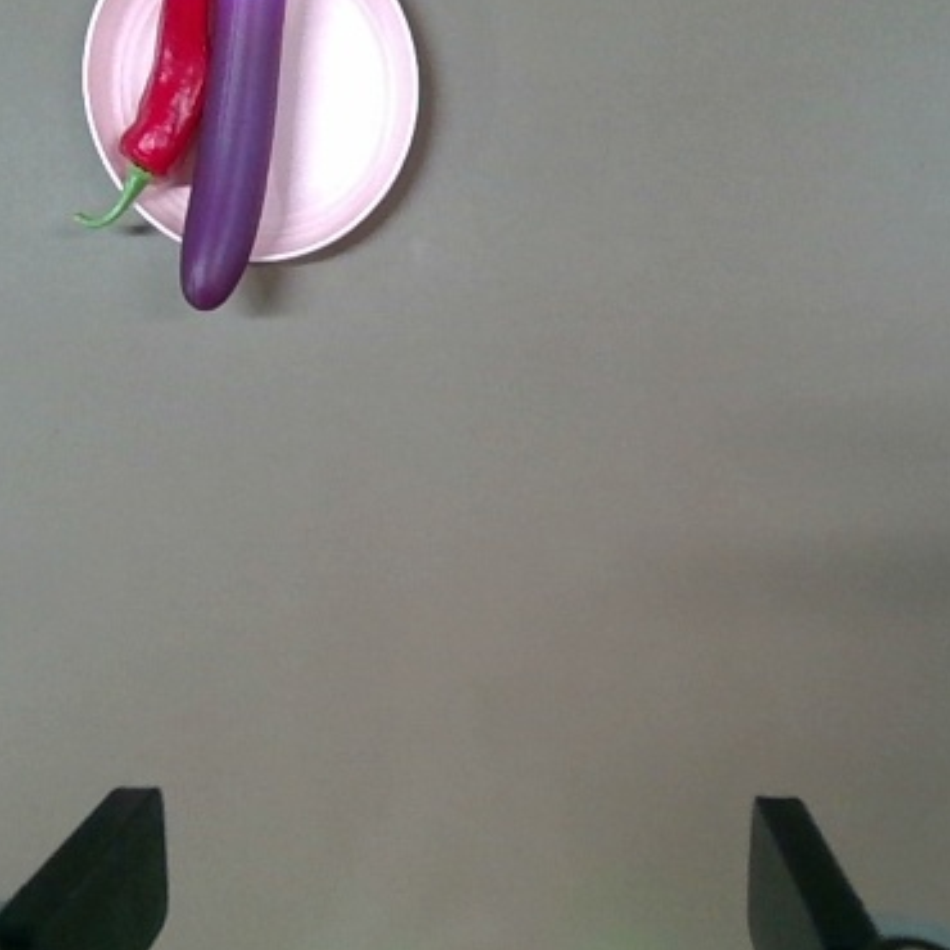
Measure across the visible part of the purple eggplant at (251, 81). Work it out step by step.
True size ≈ 3.7 cm
Edges: (209, 76), (278, 85)
Size in pixels = √((278 − 209)² + (85 − 76)²) = 70 px
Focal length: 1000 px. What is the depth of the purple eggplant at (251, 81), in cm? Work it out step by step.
Distance = focal length × true size ÷ size in pixels = 1000 × 3.7 ÷ 70 = 52.9 cm
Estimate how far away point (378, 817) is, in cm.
69.0
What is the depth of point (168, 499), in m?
0.652
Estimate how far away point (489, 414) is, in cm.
63.1
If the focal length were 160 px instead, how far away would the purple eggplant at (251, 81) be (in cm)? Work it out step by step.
Distance = focal length × true size ÷ size in pixels = 160 × 3.7 ÷ 70 = 8.5 cm
